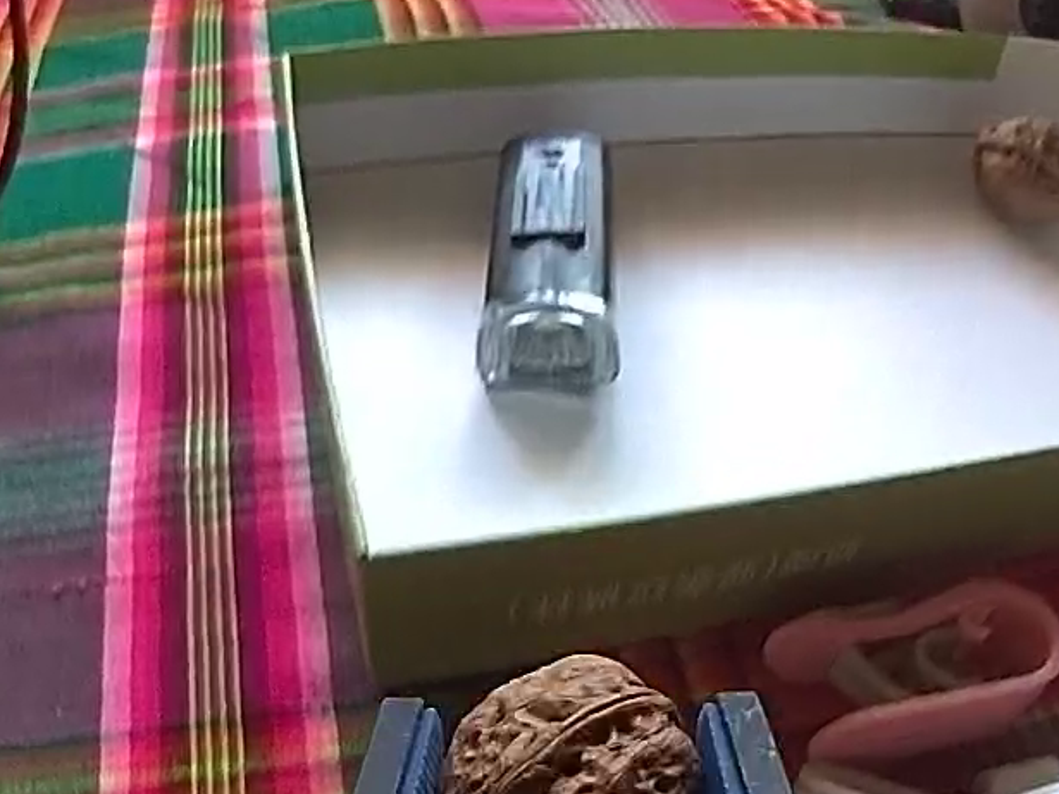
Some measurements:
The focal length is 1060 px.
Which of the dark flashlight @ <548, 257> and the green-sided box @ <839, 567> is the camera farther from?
dark flashlight
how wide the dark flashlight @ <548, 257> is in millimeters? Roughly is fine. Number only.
24
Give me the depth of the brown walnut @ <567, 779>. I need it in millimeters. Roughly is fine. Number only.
106
